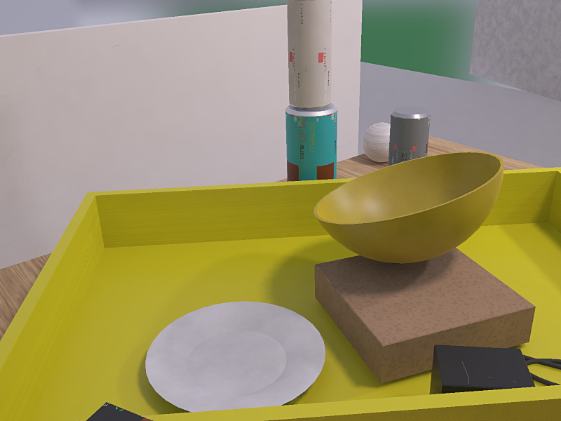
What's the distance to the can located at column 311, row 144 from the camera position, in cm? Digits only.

73.2

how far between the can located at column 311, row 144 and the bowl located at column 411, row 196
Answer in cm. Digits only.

14.4

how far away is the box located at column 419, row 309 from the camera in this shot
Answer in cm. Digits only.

52.1

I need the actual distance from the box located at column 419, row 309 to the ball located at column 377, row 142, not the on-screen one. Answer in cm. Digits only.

48.8

